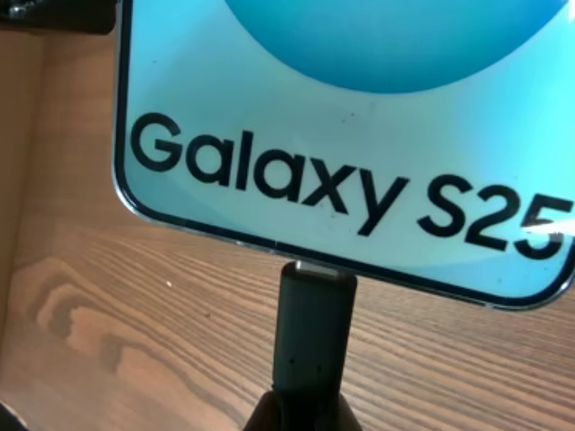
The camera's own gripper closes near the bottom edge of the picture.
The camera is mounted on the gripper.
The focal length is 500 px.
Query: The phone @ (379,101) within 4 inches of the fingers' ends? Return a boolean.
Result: True
